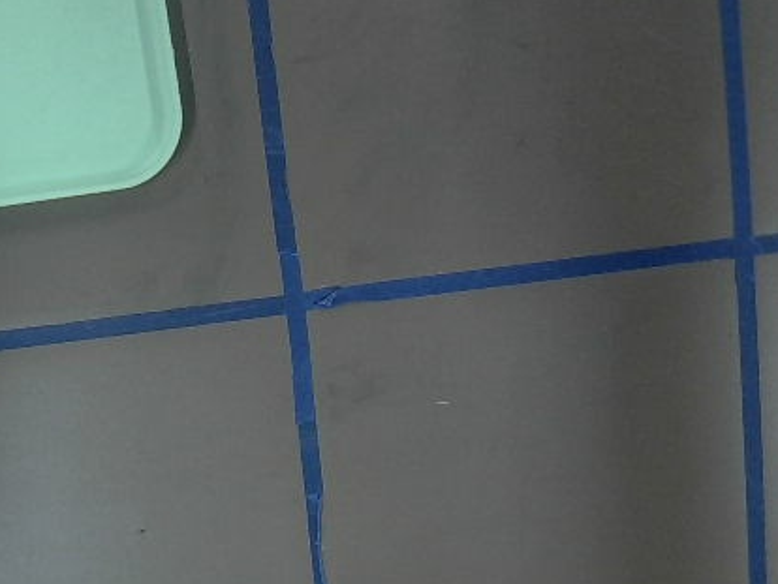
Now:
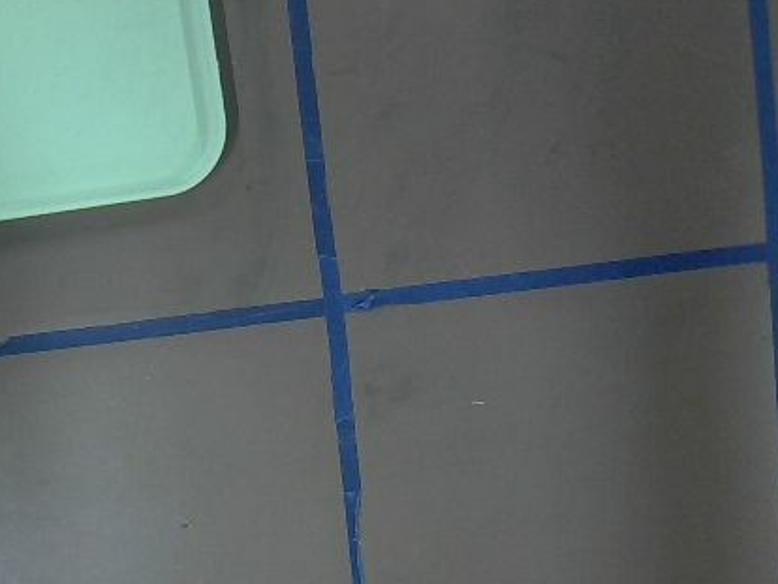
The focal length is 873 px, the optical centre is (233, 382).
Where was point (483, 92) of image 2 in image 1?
[448, 83]
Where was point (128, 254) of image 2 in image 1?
[80, 250]
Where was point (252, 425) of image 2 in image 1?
[211, 427]
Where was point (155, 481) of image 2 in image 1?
[110, 486]
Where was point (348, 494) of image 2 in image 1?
[310, 497]
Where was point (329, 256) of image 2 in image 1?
[290, 252]
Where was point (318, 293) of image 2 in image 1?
[278, 291]
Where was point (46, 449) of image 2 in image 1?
out of view
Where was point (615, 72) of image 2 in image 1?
[583, 62]
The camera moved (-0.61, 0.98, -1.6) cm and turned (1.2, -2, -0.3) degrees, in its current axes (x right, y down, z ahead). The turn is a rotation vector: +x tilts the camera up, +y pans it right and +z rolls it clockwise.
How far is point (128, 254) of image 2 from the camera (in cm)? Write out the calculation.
In image 1: (80, 250)
Lens distortion: small
Without the rotation = (80, 250) rotated by (-1.2, 2, 0.3) degrees = (112, 269)
Parallax in x = 112 − 128 = -16 px
Pixels from centre = 112 − 233 = -121 px
Depth = (focal length × move right − pixels from centre × move ahead) ÷ parallax = (873 × (-0.61) − (-121) × (-1.6)) ÷ (-16) = (-532.53 − 193.6) ÷ (-16) = -726.13 ÷ (-16) = 45.4 cm
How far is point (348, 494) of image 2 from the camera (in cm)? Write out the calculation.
In image 1: (310, 497)
Lens distortion: small
Without the rotation = (310, 497) rotated by (-1.2, 2, 0.3) degrees = (340, 517)
Parallax in y = 517 − 494 = 23 px
Pixels from centre = 517 − 382 = 135 px
Depth = (focal length × move down − pixels from centre × move ahead) ÷ parallax = (873 × 0.98 − 135 × (-1.6)) ÷ 23 = (855.54 − (-216)) ÷ 23 = 1071.54 ÷ 23 = 46.6 cm
